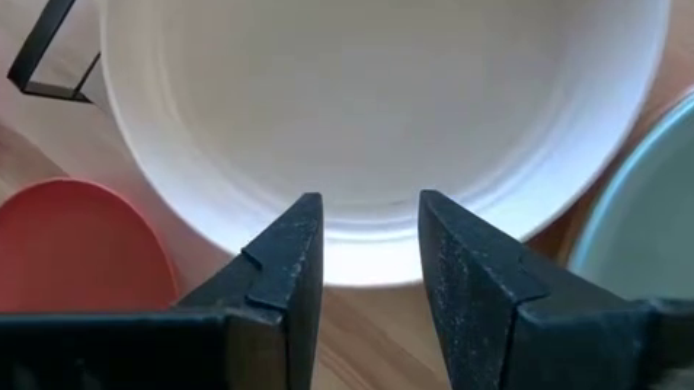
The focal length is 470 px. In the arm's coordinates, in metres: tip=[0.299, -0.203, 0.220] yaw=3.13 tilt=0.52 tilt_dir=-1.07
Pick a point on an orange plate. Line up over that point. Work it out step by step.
Orange plate: at (67, 255)
Spot straight below the gripper: (431, 186)
Offset right in the image ≈ -0.291 m
Offset up in the image ≈ -0.060 m
Image right, in the arm's axes = (cos(yaw), sin(yaw)) = (cos(3.13), sin(3.13)) = (-1.000, 0.012)
Image up, in the arm's axes = (-sin(yaw), cos(yaw)) = (-0.012, -1.000)
Move = offset right * image right + offset up * image up = -0.291 * (-1.000, 0.012) + (-0.060) * (-0.012, -1.000) = (0.292, 0.057) m
Goal = tip + move = (0.299, -0.203) + (0.292, 0.057) = (0.591, -0.146) m
Distance to move = sqrt(0.292^2 + 0.057^2) = 0.298 m
Lined up before moving (within 0.02 m)? 0.298 >= 0.02, so no
